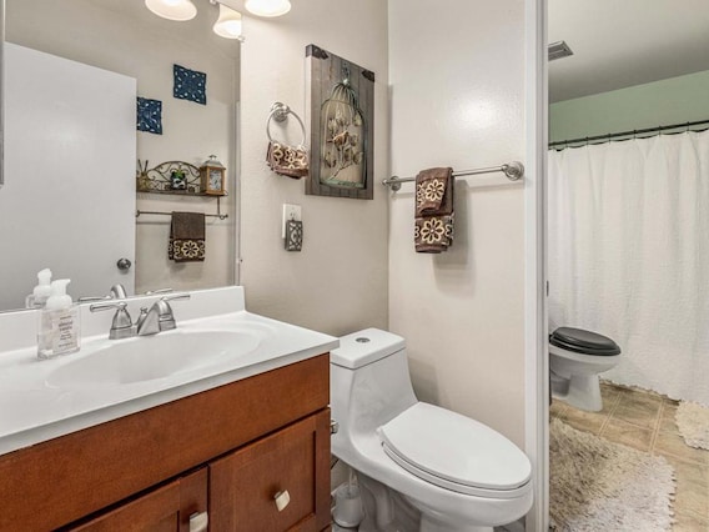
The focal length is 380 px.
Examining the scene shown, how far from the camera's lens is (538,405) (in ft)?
4.53

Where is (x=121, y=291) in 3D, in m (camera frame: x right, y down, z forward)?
(-0.64, 0.07, 1.06)

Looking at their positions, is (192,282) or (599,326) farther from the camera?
(599,326)

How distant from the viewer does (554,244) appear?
303cm

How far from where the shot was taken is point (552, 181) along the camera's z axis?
306 cm

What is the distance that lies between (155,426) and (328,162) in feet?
3.79

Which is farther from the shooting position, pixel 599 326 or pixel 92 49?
pixel 599 326

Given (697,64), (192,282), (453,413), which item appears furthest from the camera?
(697,64)

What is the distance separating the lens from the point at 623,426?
7.28 feet

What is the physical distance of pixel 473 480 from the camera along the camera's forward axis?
3.46ft

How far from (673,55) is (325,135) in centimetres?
251

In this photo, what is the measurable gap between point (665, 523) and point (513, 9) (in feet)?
6.72

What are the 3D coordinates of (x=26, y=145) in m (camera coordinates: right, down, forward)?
(-0.78, -0.29, 0.92)

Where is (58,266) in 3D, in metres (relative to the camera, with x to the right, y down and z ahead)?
(-0.74, 0.00, 0.97)

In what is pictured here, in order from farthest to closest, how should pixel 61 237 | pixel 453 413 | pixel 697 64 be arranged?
pixel 697 64 > pixel 453 413 > pixel 61 237

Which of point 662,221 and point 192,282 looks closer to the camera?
point 192,282

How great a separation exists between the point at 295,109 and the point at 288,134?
10cm

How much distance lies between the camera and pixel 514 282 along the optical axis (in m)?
1.44

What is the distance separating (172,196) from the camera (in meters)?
1.16

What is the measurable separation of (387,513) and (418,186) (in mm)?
1258

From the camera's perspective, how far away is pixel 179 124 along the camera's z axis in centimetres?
117

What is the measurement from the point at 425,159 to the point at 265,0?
2.77 ft

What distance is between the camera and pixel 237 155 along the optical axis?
1274 millimetres
